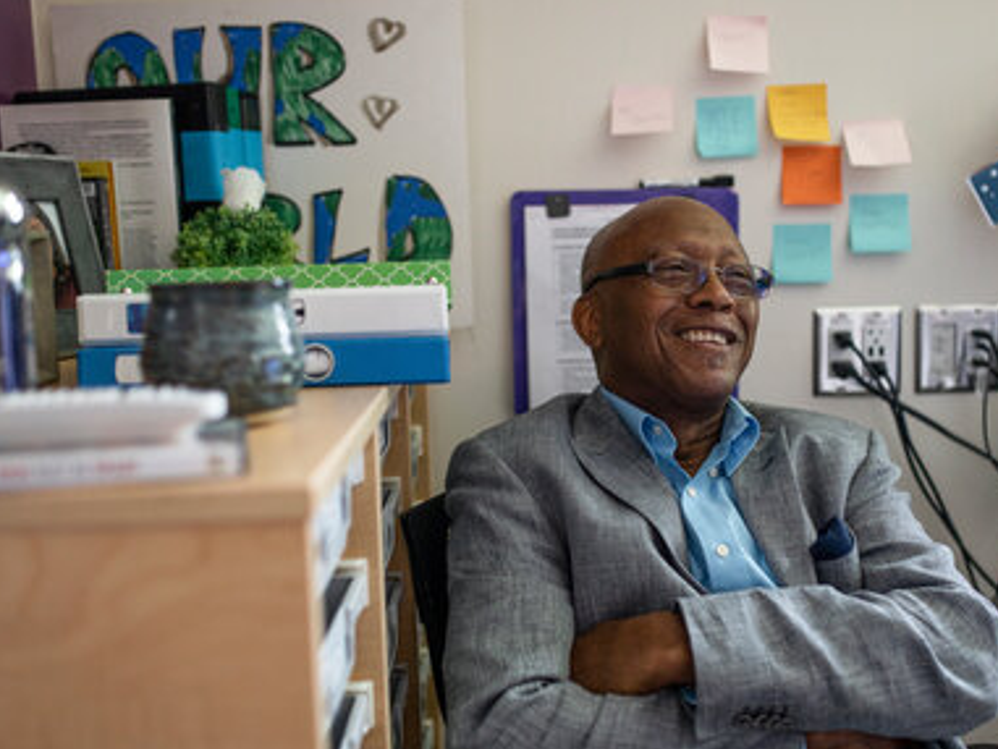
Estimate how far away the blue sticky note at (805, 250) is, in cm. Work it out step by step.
Edge pixels: (801, 222), (801, 285)
Physical span ≈ 10.8 cm
Span in the image = 285 - 222 = 63 px
Focal length ≈ 1140 px
Distance from the camera = focal length · physical span / span in the image = 1140 · 10.8 / 63 = 195.4 cm
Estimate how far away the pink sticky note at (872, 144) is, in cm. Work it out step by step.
Edge pixels: (842, 144), (910, 145)
Physical span ≈ 11.3 cm
Span in the image = √((910 - 842)² + (145 - 144)²) = 68 px
Distance from the camera = focal length · physical span / span in the image = 1140 · 11.3 / 68 = 189.4 cm
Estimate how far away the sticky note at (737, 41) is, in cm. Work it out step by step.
Edge pixels: (705, 44), (769, 44)
Physical span ≈ 10.5 cm
Span in the image = 769 - 705 = 64 px
Distance from the camera = focal length · physical span / span in the image = 1140 · 10.5 / 64 = 187.0 cm
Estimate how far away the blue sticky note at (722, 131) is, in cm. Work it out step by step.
Edge pixels: (726, 95), (726, 160)
Physical span ≈ 10.8 cm
Span in the image = 160 - 95 = 65 px
Distance from the camera = focal length · physical span / span in the image = 1140 · 10.8 / 65 = 189.4 cm
